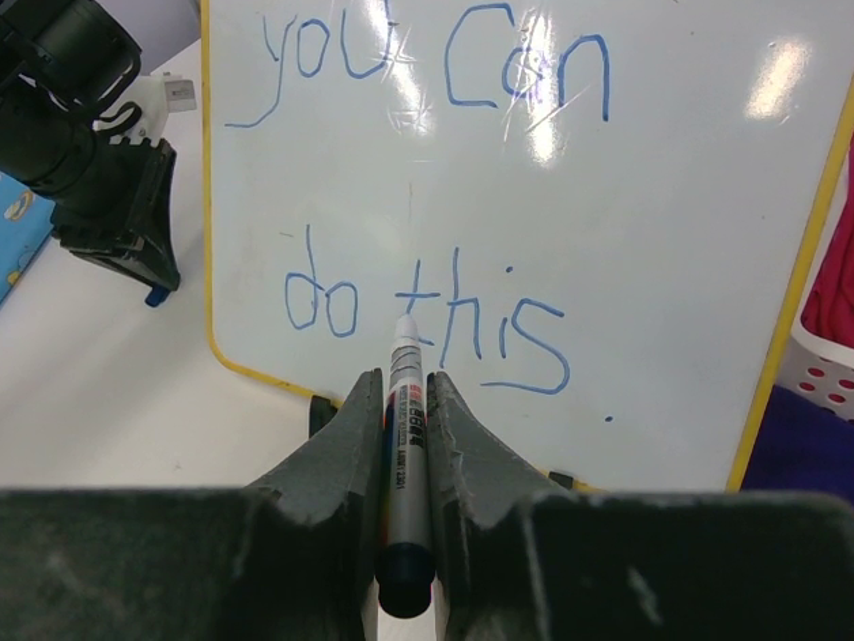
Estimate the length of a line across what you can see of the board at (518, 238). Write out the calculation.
Actual size: about 34.5 cm
Edge pixels: (208, 238), (815, 238)
Apparent size = 815 - 208 = 607 px
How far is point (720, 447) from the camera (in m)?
0.279
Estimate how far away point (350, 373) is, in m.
0.374
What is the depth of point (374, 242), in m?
0.343
